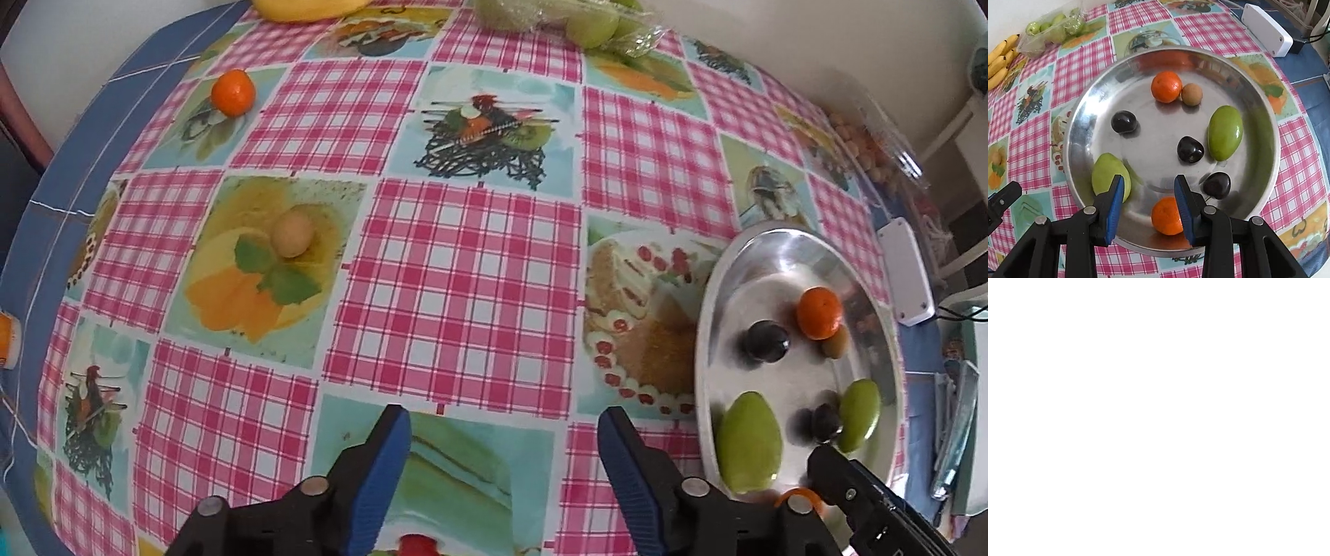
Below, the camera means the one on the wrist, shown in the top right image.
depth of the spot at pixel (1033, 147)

0.207 meters

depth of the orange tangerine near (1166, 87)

0.172 meters

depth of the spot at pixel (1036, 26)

0.259 meters

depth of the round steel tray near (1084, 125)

0.183 meters

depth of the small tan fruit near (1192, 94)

0.176 meters

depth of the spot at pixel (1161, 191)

0.168 meters

